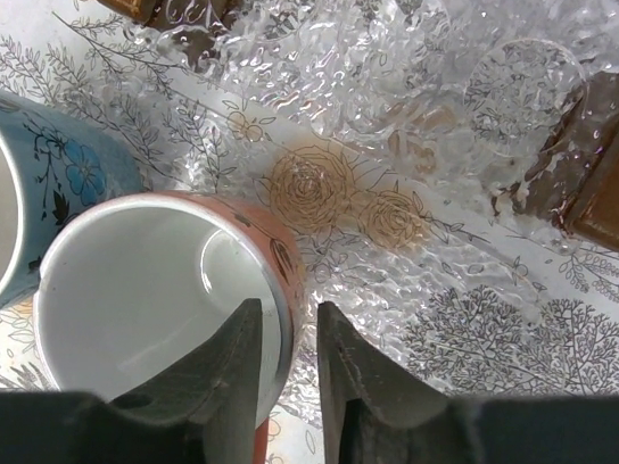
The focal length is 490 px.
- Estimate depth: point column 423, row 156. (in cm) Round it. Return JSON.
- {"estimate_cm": 23}
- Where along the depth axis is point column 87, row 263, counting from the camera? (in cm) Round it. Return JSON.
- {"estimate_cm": 16}
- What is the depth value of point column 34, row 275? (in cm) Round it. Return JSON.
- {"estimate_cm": 16}
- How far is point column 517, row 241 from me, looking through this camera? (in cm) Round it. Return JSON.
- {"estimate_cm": 23}
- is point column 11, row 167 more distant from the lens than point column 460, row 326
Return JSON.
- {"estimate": false}
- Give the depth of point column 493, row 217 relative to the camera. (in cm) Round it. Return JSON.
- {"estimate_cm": 23}
